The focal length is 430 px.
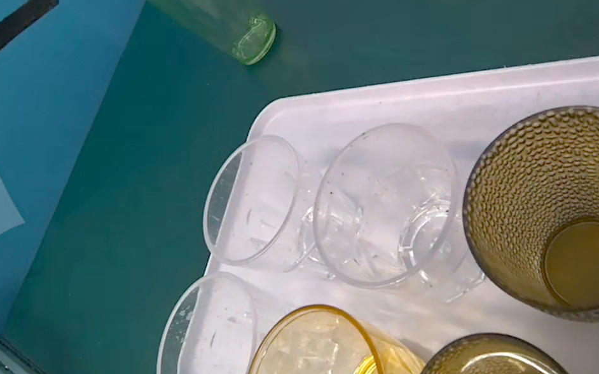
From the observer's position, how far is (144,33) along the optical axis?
746 millimetres

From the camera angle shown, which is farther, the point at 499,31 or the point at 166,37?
the point at 166,37

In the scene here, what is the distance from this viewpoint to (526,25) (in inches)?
11.91

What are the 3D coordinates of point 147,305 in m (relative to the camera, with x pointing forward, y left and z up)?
(0.465, 0.155, -0.116)

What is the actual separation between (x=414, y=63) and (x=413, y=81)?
0.054 ft

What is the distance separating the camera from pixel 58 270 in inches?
24.48

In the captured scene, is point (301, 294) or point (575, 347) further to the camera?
point (301, 294)

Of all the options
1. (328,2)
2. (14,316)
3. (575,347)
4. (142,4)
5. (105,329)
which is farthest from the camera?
(142,4)

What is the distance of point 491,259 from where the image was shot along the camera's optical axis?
7.16 inches

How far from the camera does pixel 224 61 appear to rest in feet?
1.808

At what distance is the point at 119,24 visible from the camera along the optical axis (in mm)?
786

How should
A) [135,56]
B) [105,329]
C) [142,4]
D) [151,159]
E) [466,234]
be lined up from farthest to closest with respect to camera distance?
[142,4] → [135,56] → [151,159] → [105,329] → [466,234]

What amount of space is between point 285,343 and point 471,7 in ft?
0.932

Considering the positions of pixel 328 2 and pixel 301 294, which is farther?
pixel 328 2

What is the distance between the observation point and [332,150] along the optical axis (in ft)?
1.235

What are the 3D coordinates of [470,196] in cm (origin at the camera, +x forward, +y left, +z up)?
(17.8, -7.5, -0.4)

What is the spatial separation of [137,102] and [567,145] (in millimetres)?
607

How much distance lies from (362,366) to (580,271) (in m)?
0.143

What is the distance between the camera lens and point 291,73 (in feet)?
1.501

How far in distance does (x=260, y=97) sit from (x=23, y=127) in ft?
1.406

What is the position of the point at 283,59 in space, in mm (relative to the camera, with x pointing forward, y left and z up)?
(476, 14, 129)

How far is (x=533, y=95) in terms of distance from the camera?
27.8 centimetres

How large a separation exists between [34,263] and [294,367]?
1.909ft
